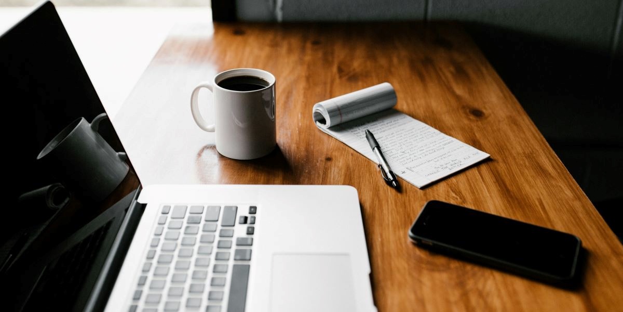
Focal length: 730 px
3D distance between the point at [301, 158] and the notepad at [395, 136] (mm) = 121
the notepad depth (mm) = 856
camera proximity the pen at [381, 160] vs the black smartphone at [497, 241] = black smartphone
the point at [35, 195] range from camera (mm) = 598
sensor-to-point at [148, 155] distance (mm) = 813
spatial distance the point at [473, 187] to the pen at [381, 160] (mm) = 102
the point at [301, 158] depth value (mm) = 812
